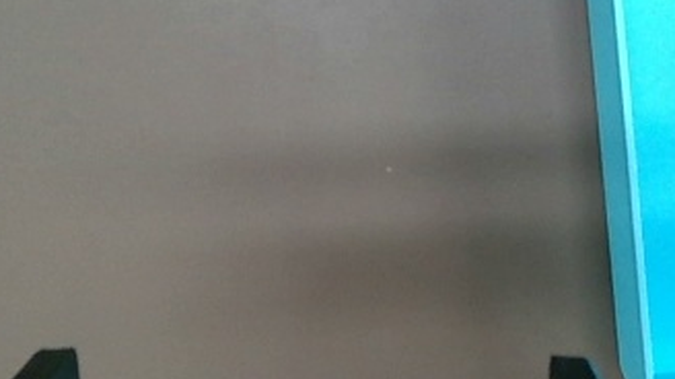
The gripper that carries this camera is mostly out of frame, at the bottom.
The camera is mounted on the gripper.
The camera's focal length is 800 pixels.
the cyan bin at (626, 268) L/R of the jaws: Right.
fingertip approach offset of the cyan bin at (626, 268): 32.0 cm.
